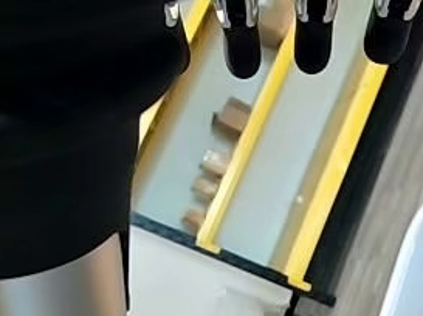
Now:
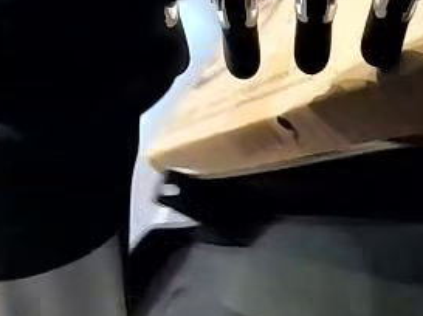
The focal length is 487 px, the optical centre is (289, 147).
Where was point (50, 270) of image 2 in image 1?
on the gripper
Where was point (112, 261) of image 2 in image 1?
on the gripper
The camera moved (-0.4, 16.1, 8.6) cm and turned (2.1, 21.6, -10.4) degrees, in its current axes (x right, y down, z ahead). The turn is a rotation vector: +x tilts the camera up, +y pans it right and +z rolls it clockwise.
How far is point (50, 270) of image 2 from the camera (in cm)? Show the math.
Match in image 1: it moves with the camera, so can't triangulate
Depth ≈ 6.7 cm
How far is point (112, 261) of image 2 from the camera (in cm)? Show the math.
Match in image 1: it moves with the camera, so can't triangulate
Depth ≈ 7.5 cm
